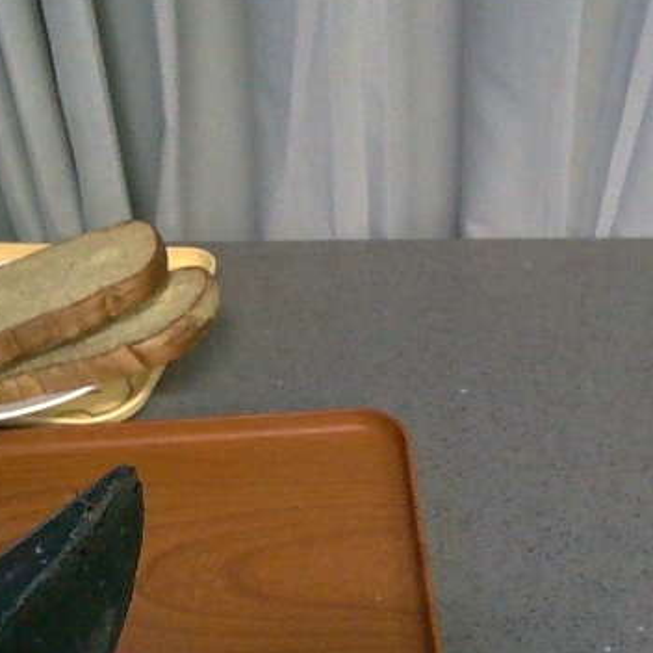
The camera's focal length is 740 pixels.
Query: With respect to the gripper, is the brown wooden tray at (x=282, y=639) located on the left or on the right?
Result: left
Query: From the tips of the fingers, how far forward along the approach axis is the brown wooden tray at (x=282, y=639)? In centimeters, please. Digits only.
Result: 14.8
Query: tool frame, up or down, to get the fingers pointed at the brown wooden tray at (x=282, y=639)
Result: down
